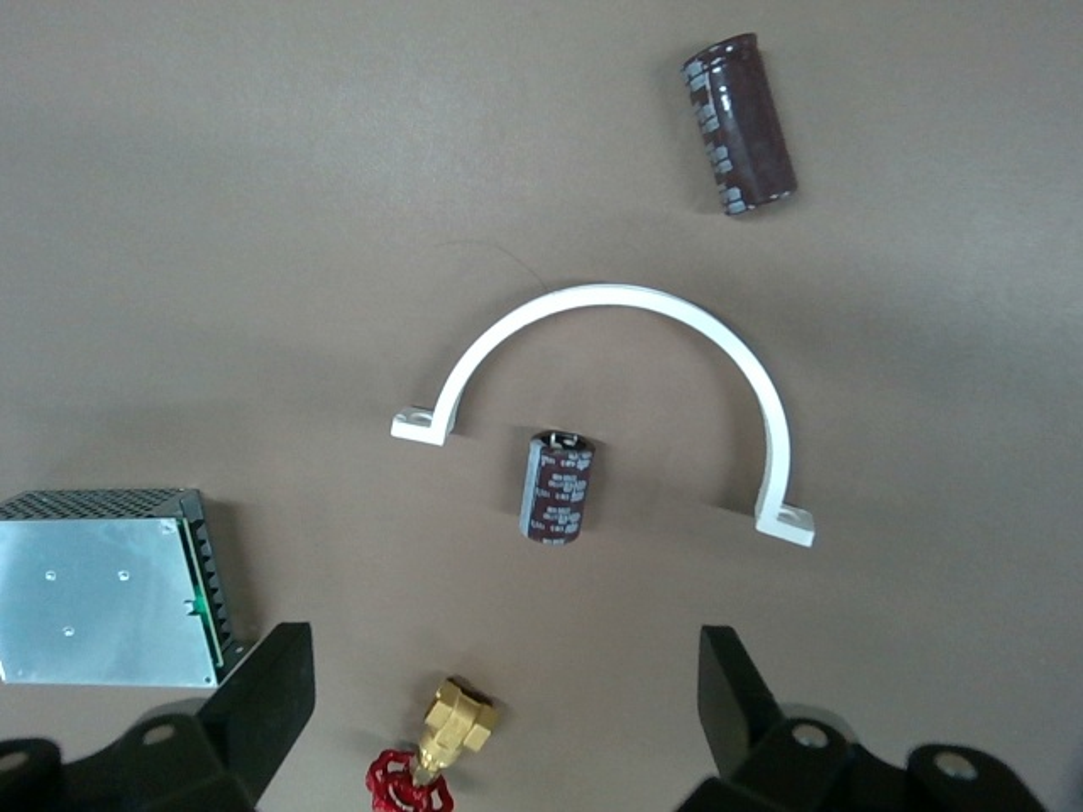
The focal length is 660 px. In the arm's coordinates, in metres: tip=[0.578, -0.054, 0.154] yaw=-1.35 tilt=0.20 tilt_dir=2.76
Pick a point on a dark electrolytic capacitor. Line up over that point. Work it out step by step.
Dark electrolytic capacitor: pixel (560, 486)
Going straight down, the gripper lands at: (557, 477)
Offset right in the picture ≈ 0.001 m
Offset up in the picture ≈ -0.004 m
Picture right, in the arm's axes = (cos(yaw), sin(yaw)) = (cos(-1.35), sin(-1.35)) = (0.219, -0.976)
Picture up, in the arm's axes = (-sin(yaw), cos(yaw)) = (0.976, 0.219)
Move = offset right * picture right + offset up * picture up = 0.001 * (0.219, -0.976) + (-0.004) * (0.976, 0.219) = (-0.004, -0.002) m
Goal = tip + move = (0.578, -0.054) + (-0.004, -0.002) = (0.574, -0.056) m
Distance to move = sqrt((-0.004)^2 + (-0.002)^2) = 0.004 m
Lined up before the move (within 0.02 m)? 0.004 < 0.02, so yes
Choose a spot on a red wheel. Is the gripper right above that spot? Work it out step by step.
Red wheel: pixel (403, 787)
Going straight down, the gripper lands at: (557, 477)
Offset right in the picture ≈ -0.089 m
Offset up in the picture ≈ -0.186 m
Picture right, in the arm's axes = (cos(yaw), sin(yaw)) = (cos(-1.35), sin(-1.35)) = (0.219, -0.976)
Picture up, in the arm's axes = (-sin(yaw), cos(yaw)) = (0.976, 0.219)
Move = offset right * picture right + offset up * picture up = -0.089 * (0.219, -0.976) + (-0.186) * (0.976, 0.219) = (-0.201, 0.046) m
Goal = tip + move = (0.578, -0.054) + (-0.201, 0.046) = (0.377, -0.008) m
Distance to move = sqrt((-0.201)^2 + 0.046^2) = 0.206 m
Lined up (within 0.02 m)? 0.206 >= 0.02, so no
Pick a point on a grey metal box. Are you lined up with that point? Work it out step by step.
Grey metal box: pixel (102, 584)
Going straight down, the gripper lands at: (557, 477)
Offset right in the picture ≈ -0.234 m
Offset up in the picture ≈ -0.061 m
Picture right, in the arm's axes = (cos(yaw), sin(yaw)) = (cos(-1.35), sin(-1.35)) = (0.219, -0.976)
Picture up, in the arm's axes = (-sin(yaw), cos(yaw)) = (0.976, 0.219)
Move = offset right * picture right + offset up * picture up = -0.234 * (0.219, -0.976) + (-0.061) * (0.976, 0.219) = (-0.111, 0.215) m
Goal = tip + move = (0.578, -0.054) + (-0.111, 0.215) = (0.467, 0.161) m
Distance to move = sqrt((-0.111)^2 + 0.215^2) = 0.242 m
Lined up (within 0.02 m)? 0.242 >= 0.02, so no
